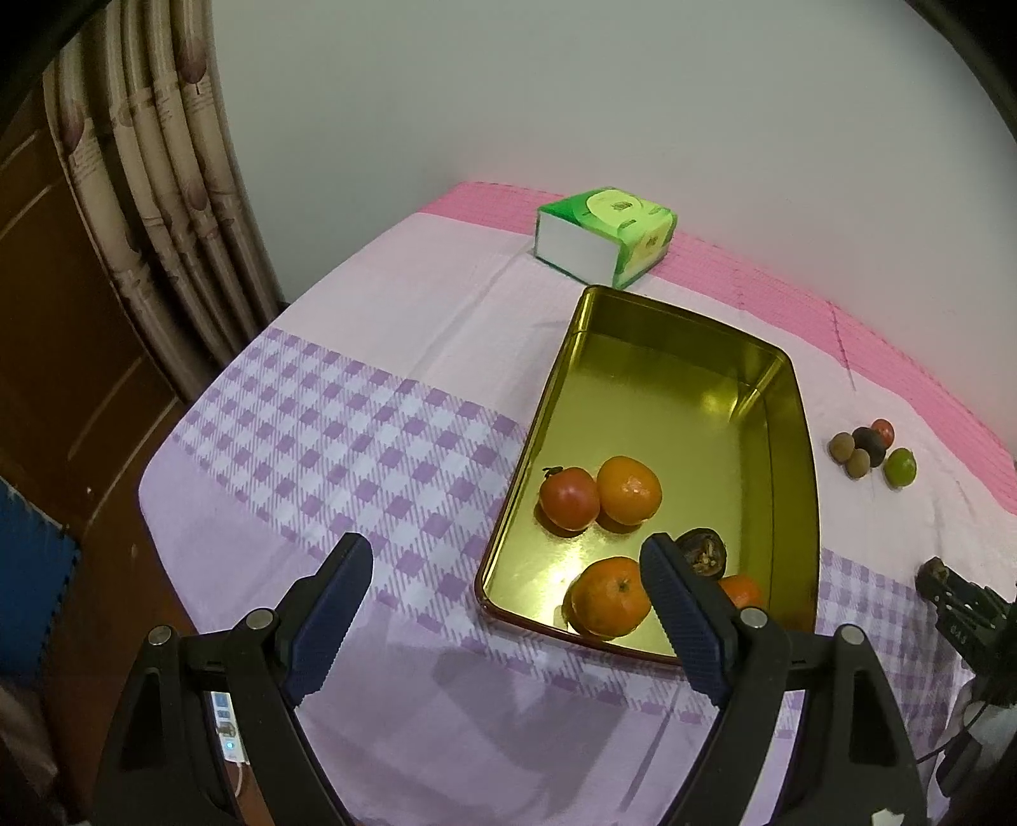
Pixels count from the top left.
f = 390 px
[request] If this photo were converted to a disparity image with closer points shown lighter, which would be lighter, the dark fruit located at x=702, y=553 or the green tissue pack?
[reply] the dark fruit
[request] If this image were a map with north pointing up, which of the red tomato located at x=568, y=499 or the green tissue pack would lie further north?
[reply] the green tissue pack
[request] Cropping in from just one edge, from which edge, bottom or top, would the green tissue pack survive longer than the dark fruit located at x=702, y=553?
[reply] bottom
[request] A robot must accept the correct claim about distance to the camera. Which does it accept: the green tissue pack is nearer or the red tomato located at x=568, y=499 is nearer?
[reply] the red tomato is nearer
